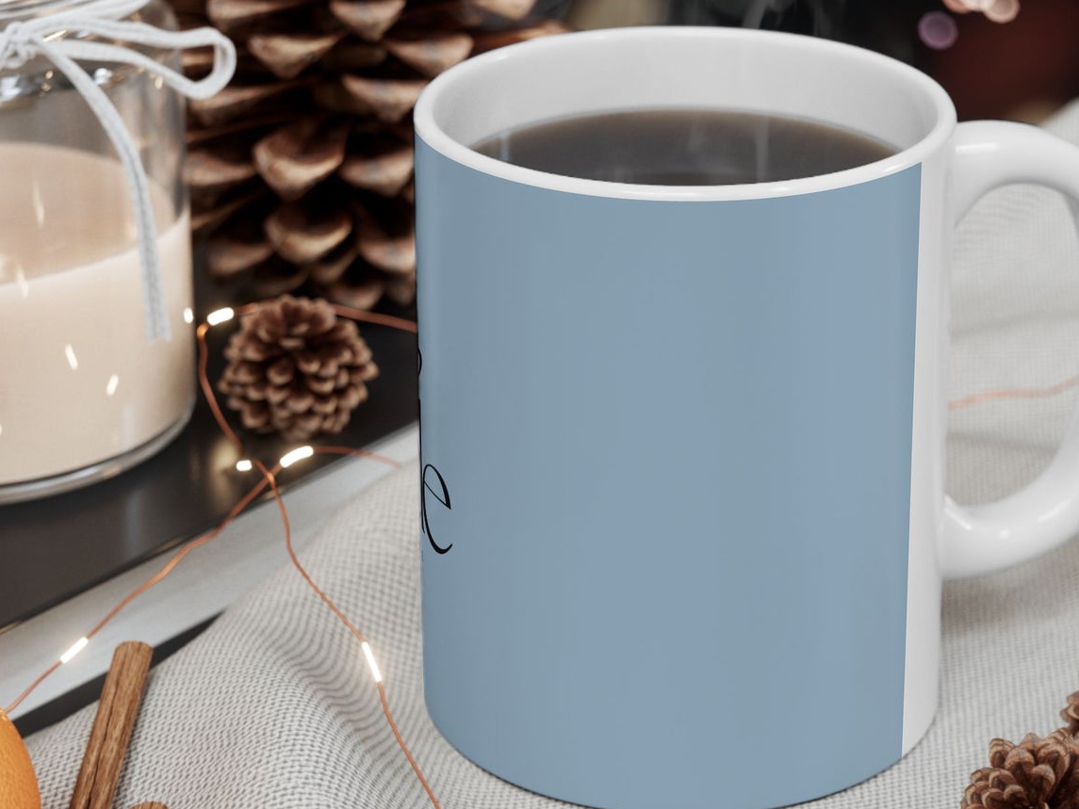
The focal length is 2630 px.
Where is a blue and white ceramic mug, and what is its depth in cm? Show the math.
Pixel: (715, 425)
Opposite edges: (623, 806), (808, 39)
Size in the image = sqrt((808 - 623)**2 + (806 - 39)**2) = 789 px
Real size ~ 11.8 cm
Depth = focal length * real size / size in the image = 2630 * 11.8 / 789 = 39.3 cm
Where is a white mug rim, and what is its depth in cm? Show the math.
Pixel: (678, 194)
Opposite edges: (417, 108), (952, 121)
Size in the image = sqrt((952 - 417)**2 + (121 - 108)**2) = 535 px
Real size ~ 7.9 cm
Depth = focal length * real size / size in the image = 2630 * 7.9 / 535 = 38.8 cm
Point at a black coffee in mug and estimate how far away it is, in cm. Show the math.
Pixel: (682, 149)
Opposite edges: (474, 145), (890, 149)
Size in the image = sqrt((890 - 474)**2 + (149 - 145)**2) = 416 px
Real size ~ 6.7 cm
Depth = focal length * real size / size in the image = 2630 * 6.7 / 416 = 42.4 cm
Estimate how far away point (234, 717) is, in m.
0.421
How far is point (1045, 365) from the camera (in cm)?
55.2
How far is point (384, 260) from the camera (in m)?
0.557
